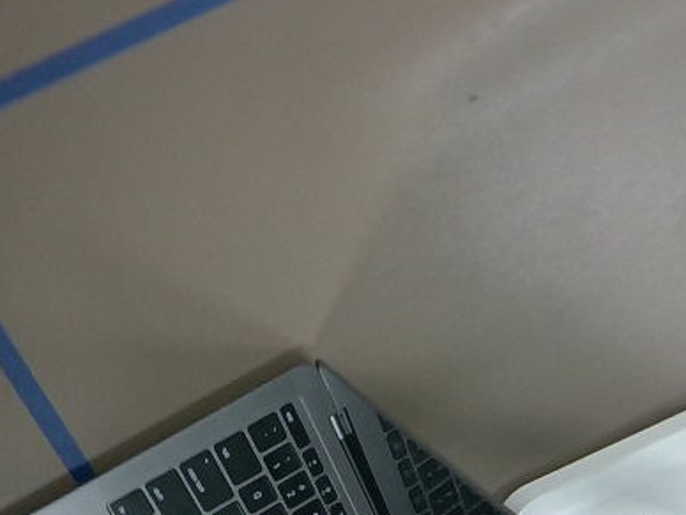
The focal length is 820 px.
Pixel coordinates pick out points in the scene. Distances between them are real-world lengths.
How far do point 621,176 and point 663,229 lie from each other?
0.144 feet

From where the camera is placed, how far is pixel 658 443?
482 mm

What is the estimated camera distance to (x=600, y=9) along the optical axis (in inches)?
16.27

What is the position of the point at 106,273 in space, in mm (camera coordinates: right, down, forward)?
(-104, 7, 359)

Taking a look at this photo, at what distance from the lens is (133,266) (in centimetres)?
36.3

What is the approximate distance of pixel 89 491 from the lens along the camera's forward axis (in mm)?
375

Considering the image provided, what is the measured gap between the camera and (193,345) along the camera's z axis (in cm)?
38.1

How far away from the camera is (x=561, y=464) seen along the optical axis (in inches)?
18.80

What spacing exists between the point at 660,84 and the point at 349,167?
0.173m

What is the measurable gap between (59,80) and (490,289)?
23.2 cm

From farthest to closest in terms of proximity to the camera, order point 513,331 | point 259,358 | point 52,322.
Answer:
point 513,331 > point 259,358 > point 52,322

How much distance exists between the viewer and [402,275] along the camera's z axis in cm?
41.0

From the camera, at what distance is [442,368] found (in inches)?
17.00

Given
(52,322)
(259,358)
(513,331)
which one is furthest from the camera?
(513,331)

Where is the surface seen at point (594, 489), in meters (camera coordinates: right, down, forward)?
(0.146, 0.135, 0.475)

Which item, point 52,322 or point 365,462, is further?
point 365,462

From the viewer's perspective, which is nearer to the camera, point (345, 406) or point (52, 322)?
point (52, 322)

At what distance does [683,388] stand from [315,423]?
0.767ft

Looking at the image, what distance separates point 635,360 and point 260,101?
0.265m

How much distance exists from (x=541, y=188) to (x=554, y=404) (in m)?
0.125

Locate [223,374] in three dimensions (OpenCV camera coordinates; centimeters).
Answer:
(-5.7, 5.6, 39.0)

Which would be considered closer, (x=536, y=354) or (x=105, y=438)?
(x=105, y=438)

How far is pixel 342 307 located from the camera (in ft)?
1.323
